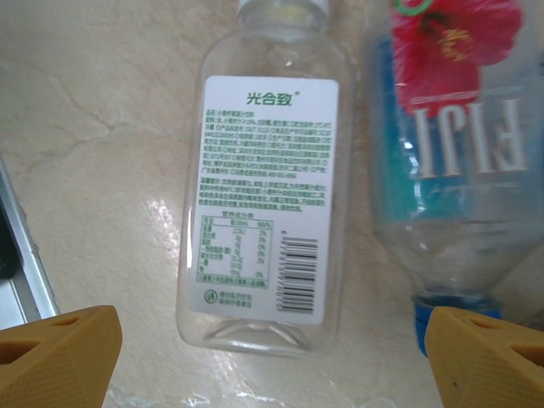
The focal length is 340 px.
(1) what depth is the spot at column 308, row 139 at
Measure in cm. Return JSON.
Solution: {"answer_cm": 12.7}
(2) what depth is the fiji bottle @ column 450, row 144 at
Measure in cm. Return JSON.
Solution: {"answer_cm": 11.0}
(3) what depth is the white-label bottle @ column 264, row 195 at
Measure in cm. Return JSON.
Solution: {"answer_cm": 12.8}
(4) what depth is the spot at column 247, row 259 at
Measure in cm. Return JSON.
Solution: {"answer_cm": 12.7}
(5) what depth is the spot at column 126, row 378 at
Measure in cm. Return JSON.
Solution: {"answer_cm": 17.3}
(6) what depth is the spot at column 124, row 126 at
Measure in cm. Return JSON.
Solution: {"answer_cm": 18.1}
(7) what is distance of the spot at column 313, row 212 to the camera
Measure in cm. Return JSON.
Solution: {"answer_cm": 12.6}
